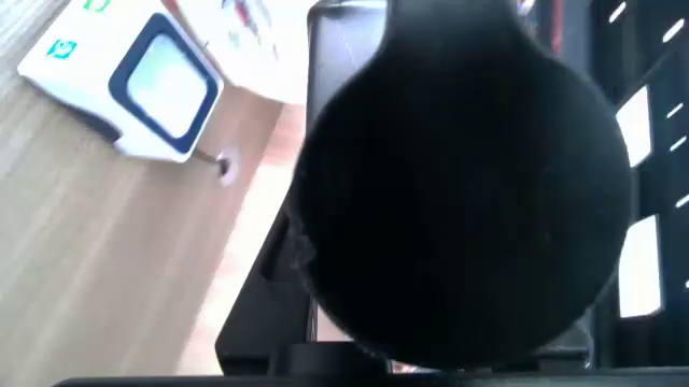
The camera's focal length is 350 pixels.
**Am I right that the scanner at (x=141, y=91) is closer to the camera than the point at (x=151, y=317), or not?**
yep

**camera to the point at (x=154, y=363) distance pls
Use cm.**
44.8 cm, roughly.

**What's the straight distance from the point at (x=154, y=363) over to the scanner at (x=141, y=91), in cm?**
Close to 36.0 cm.

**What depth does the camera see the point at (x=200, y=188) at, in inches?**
That's 18.3 in.

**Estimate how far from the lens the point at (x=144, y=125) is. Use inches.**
Roughly 10.9 in.

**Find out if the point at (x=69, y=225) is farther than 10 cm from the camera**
yep

